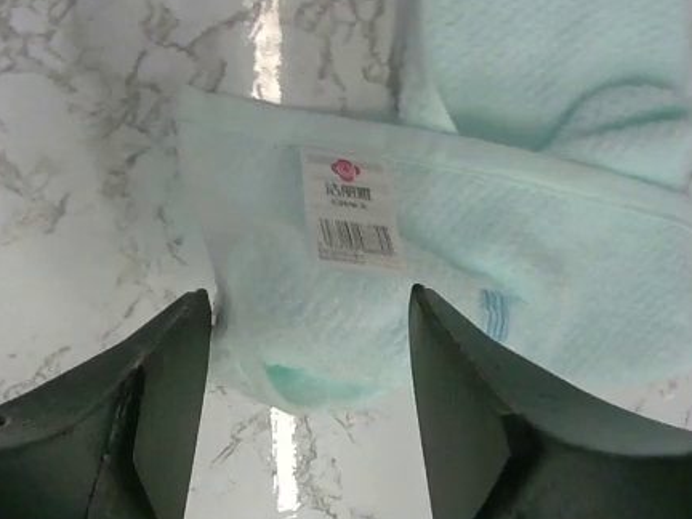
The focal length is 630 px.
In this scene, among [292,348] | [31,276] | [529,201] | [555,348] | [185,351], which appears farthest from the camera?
[555,348]

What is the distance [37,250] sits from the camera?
19.6 cm

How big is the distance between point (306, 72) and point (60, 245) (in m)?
0.098

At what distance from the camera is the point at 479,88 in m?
0.230

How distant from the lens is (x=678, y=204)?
25.4 cm

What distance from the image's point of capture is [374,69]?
211 millimetres

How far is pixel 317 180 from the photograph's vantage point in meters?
0.197

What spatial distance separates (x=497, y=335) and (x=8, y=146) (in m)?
0.173

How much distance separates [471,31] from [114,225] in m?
0.139

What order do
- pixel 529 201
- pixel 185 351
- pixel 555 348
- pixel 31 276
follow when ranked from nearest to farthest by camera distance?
pixel 185 351
pixel 31 276
pixel 529 201
pixel 555 348

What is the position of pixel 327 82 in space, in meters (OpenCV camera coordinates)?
(-0.006, -0.059, 0.207)

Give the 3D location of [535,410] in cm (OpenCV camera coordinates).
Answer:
(2.5, 2.0, 8.4)

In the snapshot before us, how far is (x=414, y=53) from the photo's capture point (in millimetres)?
213

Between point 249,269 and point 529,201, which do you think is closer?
point 249,269

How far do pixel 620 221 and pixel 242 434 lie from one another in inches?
6.83

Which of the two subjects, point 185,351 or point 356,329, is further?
point 356,329

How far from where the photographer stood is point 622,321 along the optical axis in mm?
259

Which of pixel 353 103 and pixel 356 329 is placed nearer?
pixel 356 329

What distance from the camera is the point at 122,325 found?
0.724 ft

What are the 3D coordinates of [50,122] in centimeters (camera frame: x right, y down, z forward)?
(-8.8, -4.1, 18.0)

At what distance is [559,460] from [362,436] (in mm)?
239

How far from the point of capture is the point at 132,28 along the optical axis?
0.177 m

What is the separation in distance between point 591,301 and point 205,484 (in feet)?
0.581
